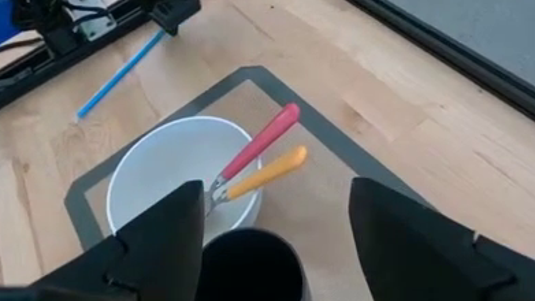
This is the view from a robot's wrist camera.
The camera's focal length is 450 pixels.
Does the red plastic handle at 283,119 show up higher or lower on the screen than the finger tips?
higher
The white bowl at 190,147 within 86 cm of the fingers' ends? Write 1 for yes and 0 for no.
1
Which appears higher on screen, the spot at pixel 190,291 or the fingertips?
the fingertips
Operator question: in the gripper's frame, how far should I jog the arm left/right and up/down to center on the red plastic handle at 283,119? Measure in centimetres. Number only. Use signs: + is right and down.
+3.1, +7.5
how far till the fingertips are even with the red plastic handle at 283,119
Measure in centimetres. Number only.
25.3
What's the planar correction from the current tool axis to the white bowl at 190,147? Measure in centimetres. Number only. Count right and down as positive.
-5.5, +13.2
